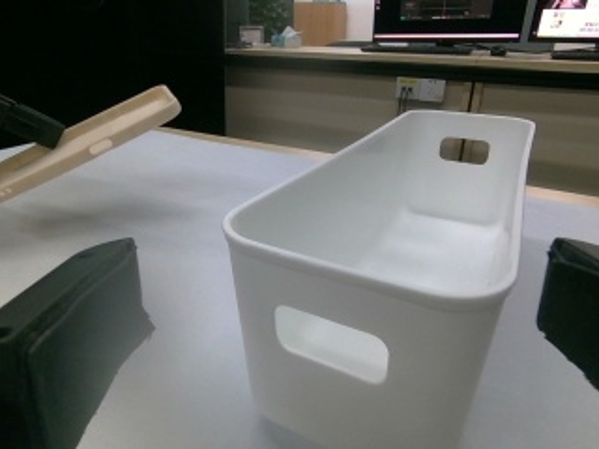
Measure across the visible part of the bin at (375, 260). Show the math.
Real span ≈ 8.9 cm
Edge pixels: (230, 261), (507, 293)
Span in the image = √((507 - 230)² + (293 - 261)²) = 279 px
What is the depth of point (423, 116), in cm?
34.7
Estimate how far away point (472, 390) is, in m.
0.13
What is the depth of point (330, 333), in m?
0.23
